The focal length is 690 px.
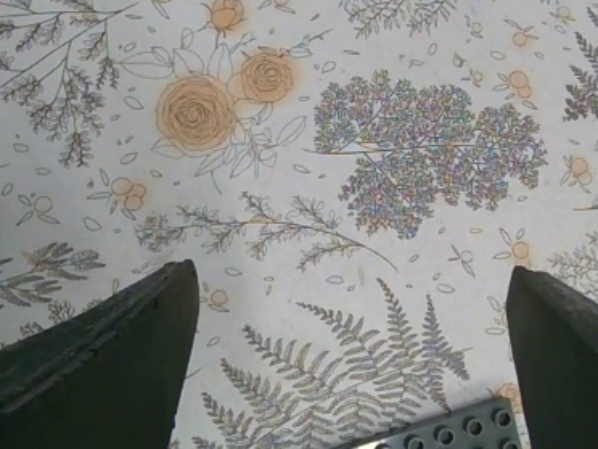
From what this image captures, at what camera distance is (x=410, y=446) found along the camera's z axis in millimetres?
346

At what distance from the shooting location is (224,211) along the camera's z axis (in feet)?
1.152

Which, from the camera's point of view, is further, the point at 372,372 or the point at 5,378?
the point at 372,372

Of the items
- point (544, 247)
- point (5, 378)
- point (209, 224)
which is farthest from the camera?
point (544, 247)

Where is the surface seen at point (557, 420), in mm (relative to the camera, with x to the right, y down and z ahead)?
(42, 32, 110)

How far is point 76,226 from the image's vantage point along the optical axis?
34.1 centimetres

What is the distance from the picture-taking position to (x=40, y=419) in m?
0.083

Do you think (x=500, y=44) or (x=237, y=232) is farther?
(x=500, y=44)

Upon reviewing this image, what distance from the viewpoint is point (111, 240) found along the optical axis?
1.125 ft

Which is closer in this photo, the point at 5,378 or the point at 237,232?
the point at 5,378

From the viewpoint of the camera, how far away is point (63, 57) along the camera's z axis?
0.347 meters

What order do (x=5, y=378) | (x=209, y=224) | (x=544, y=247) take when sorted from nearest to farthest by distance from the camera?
1. (x=5, y=378)
2. (x=209, y=224)
3. (x=544, y=247)

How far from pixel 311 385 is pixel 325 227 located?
7.9cm

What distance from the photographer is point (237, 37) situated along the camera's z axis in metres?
0.359

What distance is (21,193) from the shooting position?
0.339m

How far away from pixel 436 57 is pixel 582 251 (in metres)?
0.136

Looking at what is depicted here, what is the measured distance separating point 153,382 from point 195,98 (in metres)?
0.248

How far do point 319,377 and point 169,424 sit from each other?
0.219 metres

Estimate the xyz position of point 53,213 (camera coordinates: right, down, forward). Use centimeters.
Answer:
(-11.6, -0.6, 34.1)

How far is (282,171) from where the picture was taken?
1.172 ft

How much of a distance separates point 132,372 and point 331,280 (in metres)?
0.246

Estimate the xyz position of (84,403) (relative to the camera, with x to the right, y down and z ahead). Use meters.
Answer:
(-0.028, 0.024, 0.095)

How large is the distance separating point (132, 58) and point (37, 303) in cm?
12.7
